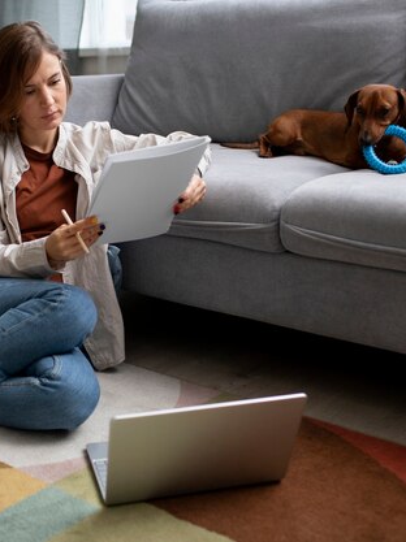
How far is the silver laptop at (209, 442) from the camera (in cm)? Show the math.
Edges: (88, 463), (298, 432)
Real size ≈ 33.0 cm
Apparent size = √((298 − 88)² + (463 − 432)²) = 212 px
Focal length ≈ 760 px
Distance from the camera = focal length × real size ÷ apparent size = 760 × 33.0 ÷ 212 = 118.3 cm
